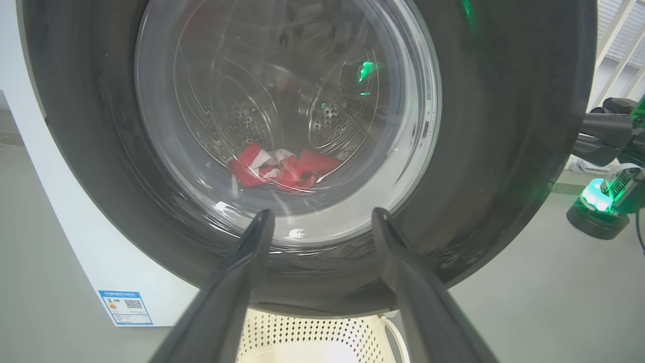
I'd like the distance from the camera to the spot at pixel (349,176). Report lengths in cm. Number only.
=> 38.3
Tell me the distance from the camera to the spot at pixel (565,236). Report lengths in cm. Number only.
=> 109.7
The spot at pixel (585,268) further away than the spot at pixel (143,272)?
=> yes
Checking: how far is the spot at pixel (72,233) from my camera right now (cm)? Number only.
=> 34.6
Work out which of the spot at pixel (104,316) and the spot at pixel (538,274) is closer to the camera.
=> spot at pixel (104,316)
